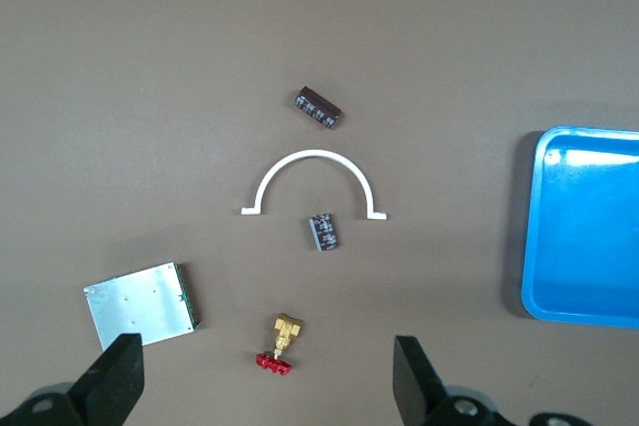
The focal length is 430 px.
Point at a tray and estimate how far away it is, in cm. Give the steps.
Position in the image: (583, 263)
Edge pixels: (581, 322), (597, 129)
Span in the image = √((597 − 581)² + (322 − 129)²) = 194 px
Physical span ≈ 26.0 cm
Depth = focal length × physical span ÷ span in the image = 430 × 26.0 ÷ 194 = 57.6 cm
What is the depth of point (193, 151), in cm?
60.8
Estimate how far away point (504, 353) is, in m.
0.60
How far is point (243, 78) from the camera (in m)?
0.60
